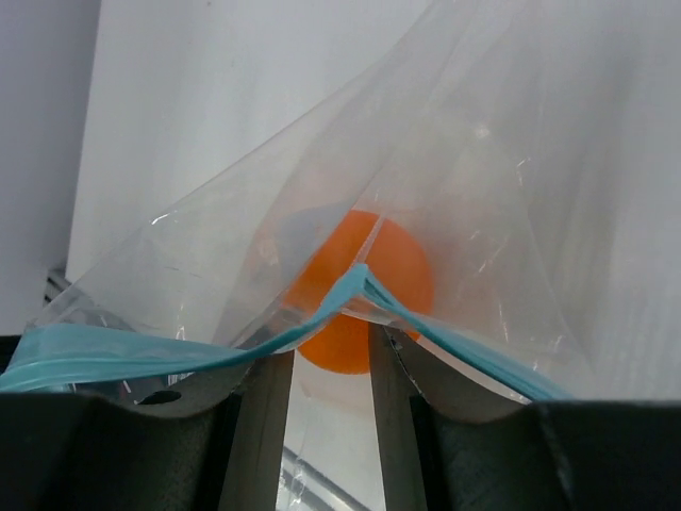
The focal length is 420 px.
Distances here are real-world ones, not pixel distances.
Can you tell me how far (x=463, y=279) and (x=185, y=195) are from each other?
0.295m

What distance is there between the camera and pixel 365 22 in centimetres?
26.2

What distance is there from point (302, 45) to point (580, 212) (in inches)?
8.84

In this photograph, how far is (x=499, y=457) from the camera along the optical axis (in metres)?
0.042

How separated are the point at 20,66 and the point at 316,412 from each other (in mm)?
650

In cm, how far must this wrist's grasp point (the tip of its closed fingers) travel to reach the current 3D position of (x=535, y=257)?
10.1

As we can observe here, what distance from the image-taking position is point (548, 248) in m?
0.183

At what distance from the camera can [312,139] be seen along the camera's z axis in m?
0.278

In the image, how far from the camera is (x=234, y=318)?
0.313 metres

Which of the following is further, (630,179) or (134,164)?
(134,164)

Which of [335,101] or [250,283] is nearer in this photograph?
[335,101]

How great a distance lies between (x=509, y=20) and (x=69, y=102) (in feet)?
2.190

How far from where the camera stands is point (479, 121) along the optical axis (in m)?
0.208

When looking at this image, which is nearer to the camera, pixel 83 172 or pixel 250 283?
pixel 250 283

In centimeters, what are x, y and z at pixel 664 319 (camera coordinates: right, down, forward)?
(12.2, 2.3, 15.5)

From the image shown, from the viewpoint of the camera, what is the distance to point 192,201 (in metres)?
0.379

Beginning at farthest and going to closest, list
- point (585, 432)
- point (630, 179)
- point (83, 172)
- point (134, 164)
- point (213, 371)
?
point (83, 172) → point (134, 164) → point (630, 179) → point (213, 371) → point (585, 432)

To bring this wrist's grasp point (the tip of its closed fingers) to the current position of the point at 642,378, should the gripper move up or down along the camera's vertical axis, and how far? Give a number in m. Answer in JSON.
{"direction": "down", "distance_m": 0.026}

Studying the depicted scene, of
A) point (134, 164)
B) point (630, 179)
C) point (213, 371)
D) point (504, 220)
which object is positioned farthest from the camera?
point (134, 164)

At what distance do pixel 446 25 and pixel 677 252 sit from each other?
15.8 centimetres

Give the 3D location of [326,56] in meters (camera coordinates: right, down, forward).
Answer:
(-0.010, -0.138, 0.284)

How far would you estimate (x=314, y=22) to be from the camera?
29.4 cm

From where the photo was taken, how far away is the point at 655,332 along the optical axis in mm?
157

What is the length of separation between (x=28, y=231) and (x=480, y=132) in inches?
27.05

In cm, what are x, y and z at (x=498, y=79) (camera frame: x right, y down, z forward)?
(7.8, -8.8, 20.3)

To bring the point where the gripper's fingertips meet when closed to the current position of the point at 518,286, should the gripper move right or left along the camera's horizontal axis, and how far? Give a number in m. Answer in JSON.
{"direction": "right", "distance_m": 0.086}

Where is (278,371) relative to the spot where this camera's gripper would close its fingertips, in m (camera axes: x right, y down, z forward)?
(-0.012, 0.008, -0.043)
